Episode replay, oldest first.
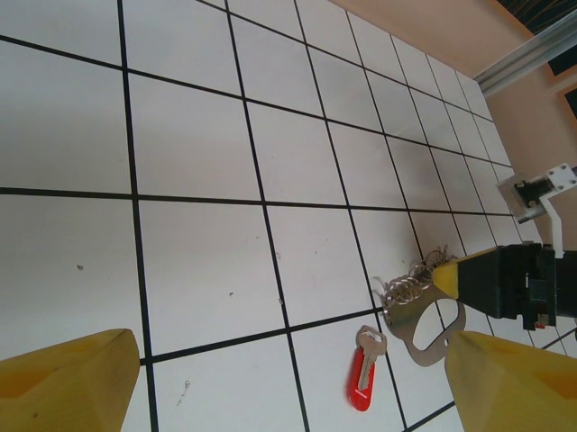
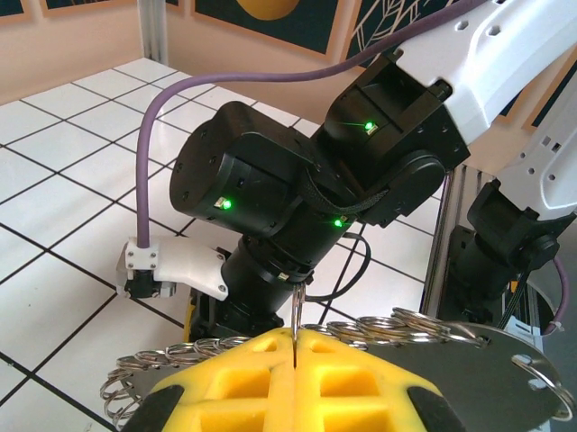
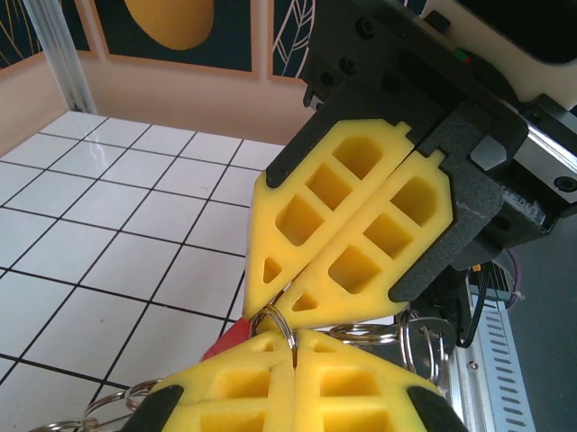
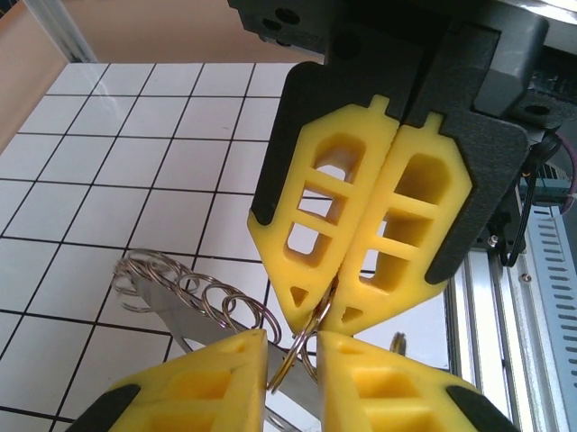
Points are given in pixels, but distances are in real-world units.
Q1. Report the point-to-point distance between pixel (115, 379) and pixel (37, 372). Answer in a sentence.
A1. The distance is about 96 mm.

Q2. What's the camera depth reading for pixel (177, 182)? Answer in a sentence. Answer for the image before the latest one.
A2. The camera is 611 mm from pixel (177, 182).

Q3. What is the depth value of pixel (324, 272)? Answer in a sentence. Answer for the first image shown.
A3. It's roughly 302 mm from the lens.

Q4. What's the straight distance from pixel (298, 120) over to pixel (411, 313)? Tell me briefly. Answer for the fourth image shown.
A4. Roughly 360 mm in a straight line.

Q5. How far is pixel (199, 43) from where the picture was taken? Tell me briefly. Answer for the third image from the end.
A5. Looks like 799 mm.

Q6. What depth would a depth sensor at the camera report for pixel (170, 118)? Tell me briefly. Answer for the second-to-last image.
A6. About 799 mm from the camera.

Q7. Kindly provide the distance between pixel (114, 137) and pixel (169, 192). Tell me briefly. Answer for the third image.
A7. Straight line: 219 mm.

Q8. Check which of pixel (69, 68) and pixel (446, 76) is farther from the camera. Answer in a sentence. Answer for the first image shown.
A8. It's pixel (446, 76).

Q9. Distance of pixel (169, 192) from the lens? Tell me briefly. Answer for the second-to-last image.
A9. Maybe 590 mm.

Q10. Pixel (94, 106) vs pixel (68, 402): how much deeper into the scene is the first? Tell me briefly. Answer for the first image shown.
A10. Approximately 167 mm.

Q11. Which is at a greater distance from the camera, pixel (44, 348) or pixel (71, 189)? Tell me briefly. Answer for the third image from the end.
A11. Pixel (71, 189), I'd say.

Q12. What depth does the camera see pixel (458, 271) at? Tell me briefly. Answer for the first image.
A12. Around 323 mm.

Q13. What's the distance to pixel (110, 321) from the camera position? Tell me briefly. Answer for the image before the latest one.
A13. Approximately 418 mm.

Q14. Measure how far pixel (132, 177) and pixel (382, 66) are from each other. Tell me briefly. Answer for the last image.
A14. About 529 mm apart.

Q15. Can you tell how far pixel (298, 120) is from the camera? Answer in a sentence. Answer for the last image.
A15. It's about 79 mm away.

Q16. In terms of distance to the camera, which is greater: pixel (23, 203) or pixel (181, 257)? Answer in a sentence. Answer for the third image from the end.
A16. That's pixel (23, 203).

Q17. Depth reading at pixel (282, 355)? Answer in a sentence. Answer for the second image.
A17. Pixel (282, 355) sits about 76 mm away.

